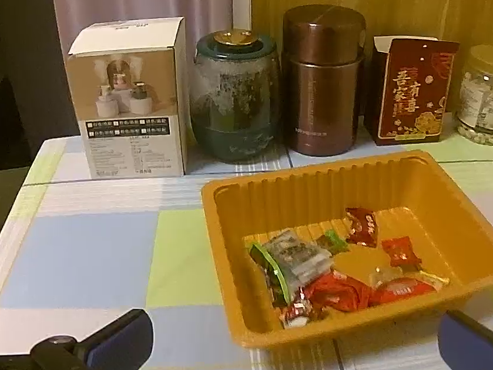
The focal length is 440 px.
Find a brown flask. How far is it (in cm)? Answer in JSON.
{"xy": [322, 37], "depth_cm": 52.8}
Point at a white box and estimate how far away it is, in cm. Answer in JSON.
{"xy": [126, 69], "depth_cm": 47.2}
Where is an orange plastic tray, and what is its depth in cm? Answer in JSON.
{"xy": [411, 194], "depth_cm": 53.4}
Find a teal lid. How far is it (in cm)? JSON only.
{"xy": [221, 45], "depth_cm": 52.6}
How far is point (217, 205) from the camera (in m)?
0.463
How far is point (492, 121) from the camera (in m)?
0.642
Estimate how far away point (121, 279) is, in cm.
43.9
